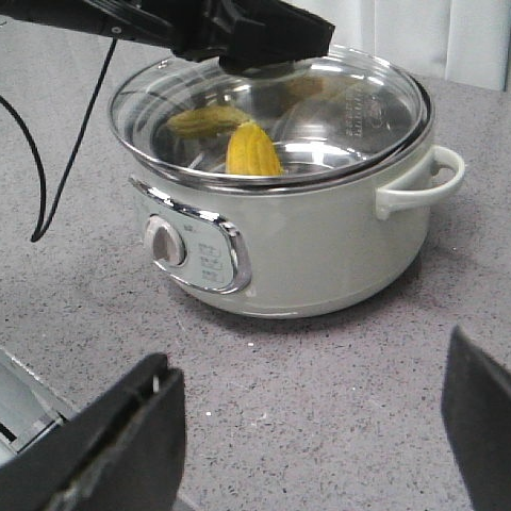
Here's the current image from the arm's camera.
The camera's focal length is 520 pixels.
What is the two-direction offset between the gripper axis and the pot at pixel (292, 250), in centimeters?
1.0 centimeters left, 5.7 centimeters down.
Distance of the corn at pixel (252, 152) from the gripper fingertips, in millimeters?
About 350 millimeters.
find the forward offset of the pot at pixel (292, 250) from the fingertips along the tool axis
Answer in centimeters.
About 22.8 centimeters.
